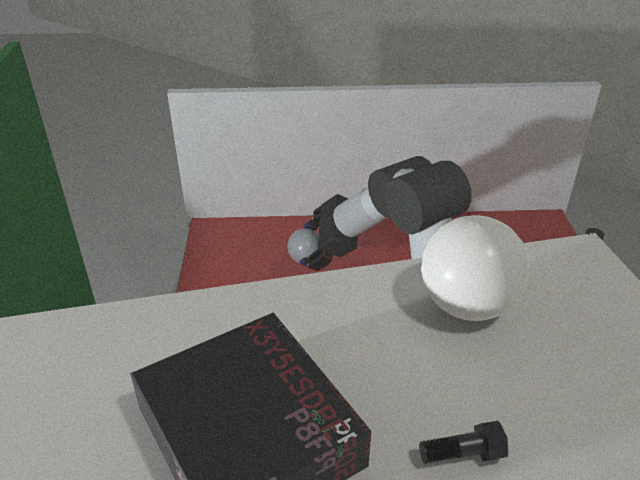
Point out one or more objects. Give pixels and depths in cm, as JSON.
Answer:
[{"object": "bolt", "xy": [468, 444], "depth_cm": 27.7}, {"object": "ball", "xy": [302, 243], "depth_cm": 116.1}]

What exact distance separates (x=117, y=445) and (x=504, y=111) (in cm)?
122.3

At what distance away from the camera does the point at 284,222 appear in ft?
4.832

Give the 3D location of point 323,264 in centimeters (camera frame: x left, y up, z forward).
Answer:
(-0.6, -4.3, 112.0)

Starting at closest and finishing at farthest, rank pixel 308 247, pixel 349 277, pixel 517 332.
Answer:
pixel 517 332 < pixel 349 277 < pixel 308 247

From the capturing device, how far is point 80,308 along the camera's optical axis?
36.2cm

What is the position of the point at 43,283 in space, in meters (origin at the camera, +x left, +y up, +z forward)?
(0.574, -0.090, 1.327)

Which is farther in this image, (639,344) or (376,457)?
(639,344)

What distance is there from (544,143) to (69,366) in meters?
1.274

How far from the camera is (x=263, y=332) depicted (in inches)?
12.19

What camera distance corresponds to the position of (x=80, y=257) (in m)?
1.555

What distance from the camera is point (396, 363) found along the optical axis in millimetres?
330

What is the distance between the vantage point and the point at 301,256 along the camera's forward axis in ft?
3.826

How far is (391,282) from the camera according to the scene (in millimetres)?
380

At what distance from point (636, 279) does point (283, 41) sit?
3516mm

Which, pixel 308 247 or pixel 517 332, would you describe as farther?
pixel 308 247

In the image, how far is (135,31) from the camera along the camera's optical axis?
434.2cm

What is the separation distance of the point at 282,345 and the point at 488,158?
3.965 ft
